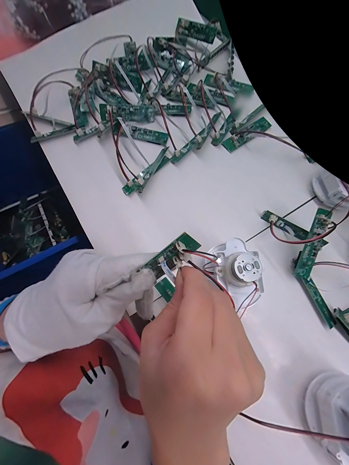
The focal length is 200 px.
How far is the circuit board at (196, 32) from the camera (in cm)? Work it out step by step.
Edge pixels: (176, 25), (216, 35)
True size ≈ 7.3 cm
Size in the image = √((216 − 176)² + (35 − 25)²) = 41 px
Distance from the camera = focal length × true size / size in the image = 200 × 7.3 / 41 = 35.6 cm
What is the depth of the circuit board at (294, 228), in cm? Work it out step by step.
Edge pixels: (261, 216), (320, 234)
True size ≈ 8.0 cm
Size in the image = √((320 − 261)² + (234 − 216)²) = 62 px
Distance from the camera = focal length × true size / size in the image = 200 × 8.0 / 62 = 25.8 cm
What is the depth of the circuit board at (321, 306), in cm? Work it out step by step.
Edge pixels: (304, 278), (333, 327)
True size ≈ 6.7 cm
Size in the image = √((333 − 304)² + (327 − 278)²) = 57 px
Distance from the camera = focal length × true size / size in the image = 200 × 6.7 / 57 = 23.5 cm
